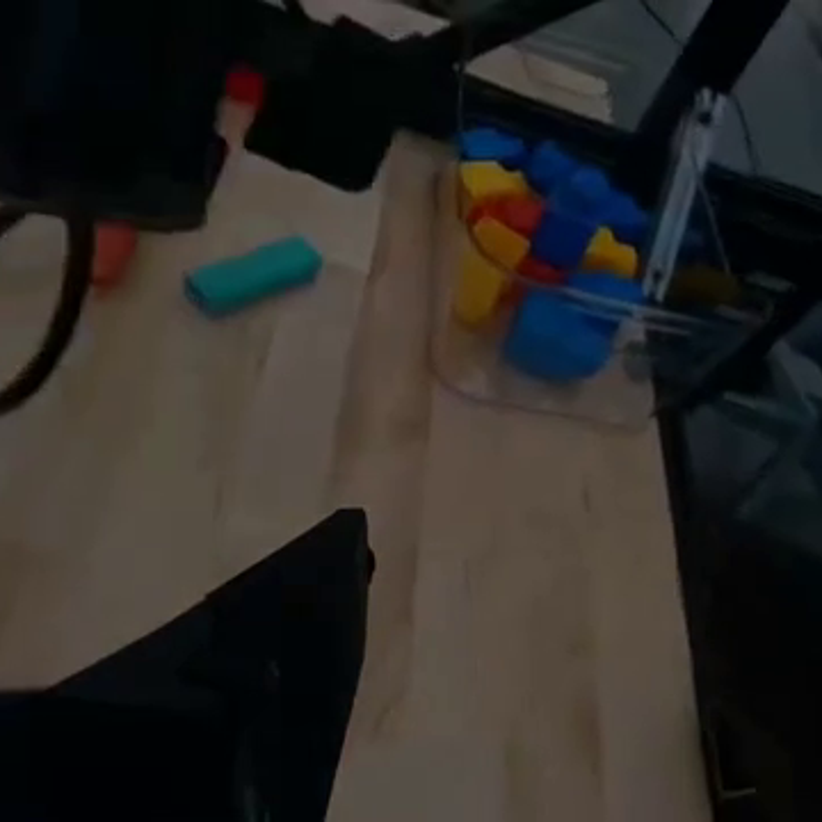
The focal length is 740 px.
Need to know: does aligning with the yellow block located at (608,254) require a leftward move of the jaws?
no

Distance from the jaw tips to the yellow block located at (608,254) along the approach axis, in mm? Just the number.
394

